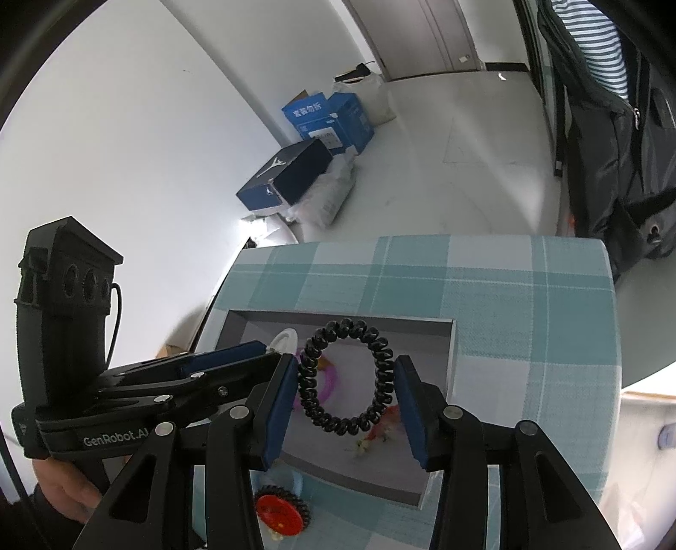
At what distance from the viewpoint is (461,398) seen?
0.489ft

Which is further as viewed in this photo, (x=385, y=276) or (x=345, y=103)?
(x=345, y=103)

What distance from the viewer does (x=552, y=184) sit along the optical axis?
25.04 inches

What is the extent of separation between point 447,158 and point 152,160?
113.4 centimetres

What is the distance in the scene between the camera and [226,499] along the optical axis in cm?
4.0

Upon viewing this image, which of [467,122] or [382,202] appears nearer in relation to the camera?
[382,202]

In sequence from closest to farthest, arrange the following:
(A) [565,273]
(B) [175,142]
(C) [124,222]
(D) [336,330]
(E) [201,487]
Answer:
(D) [336,330], (A) [565,273], (E) [201,487], (C) [124,222], (B) [175,142]

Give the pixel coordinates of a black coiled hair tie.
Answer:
(373,342)

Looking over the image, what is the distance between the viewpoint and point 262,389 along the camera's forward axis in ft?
0.292

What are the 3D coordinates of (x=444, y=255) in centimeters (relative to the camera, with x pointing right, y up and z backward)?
(9.1, 1.8, -21.4)

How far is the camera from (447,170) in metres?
0.895

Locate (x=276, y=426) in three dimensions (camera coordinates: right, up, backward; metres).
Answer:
(-0.021, -0.049, -0.075)

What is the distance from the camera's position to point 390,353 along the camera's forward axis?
116 mm

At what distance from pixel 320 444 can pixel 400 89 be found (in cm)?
214.9

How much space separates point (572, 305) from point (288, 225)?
102.4 cm

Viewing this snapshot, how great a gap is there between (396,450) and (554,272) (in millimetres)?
178

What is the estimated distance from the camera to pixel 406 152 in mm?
1067

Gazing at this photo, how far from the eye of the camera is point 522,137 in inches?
31.89
